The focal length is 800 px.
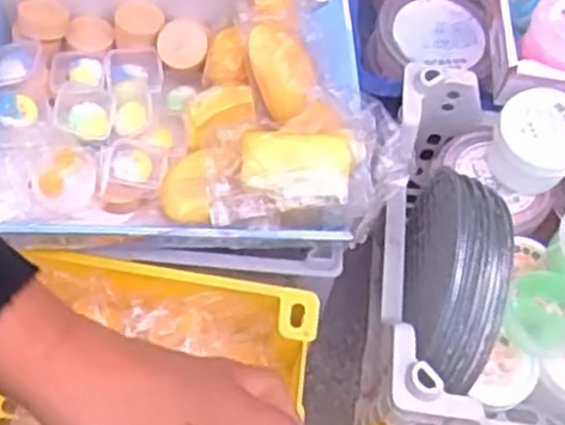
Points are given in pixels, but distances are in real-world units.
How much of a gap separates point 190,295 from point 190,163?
102 mm

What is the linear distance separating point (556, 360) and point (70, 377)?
41.6 cm

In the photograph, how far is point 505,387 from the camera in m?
0.600

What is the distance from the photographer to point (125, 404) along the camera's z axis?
0.982 feet

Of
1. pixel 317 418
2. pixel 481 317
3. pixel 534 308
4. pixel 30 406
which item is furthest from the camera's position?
pixel 317 418

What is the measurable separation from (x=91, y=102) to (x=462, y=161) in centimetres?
30.9

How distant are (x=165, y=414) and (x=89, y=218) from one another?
0.309m

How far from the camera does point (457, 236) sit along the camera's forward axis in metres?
0.539

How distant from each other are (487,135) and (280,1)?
0.683ft

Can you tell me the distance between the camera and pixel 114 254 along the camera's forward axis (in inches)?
23.93

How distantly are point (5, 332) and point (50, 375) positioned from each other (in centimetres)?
2.4

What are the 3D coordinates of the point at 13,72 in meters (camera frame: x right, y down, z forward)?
(-0.219, -0.114, 0.634)

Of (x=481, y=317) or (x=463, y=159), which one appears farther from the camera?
(x=463, y=159)

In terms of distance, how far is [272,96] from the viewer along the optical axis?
2.111 ft

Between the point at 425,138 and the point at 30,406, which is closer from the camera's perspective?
the point at 30,406

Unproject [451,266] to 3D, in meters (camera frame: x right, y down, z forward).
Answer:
(0.111, 0.035, 0.534)

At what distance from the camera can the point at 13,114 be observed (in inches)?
24.28

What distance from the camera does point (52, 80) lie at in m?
0.649

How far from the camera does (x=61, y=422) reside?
29.4cm

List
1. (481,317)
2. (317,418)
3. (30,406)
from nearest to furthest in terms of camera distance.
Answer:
(30,406) < (481,317) < (317,418)

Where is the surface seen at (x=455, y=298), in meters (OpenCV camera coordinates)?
(0.113, 0.056, 0.532)

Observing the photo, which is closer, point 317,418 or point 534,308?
point 534,308

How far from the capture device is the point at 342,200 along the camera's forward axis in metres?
0.557
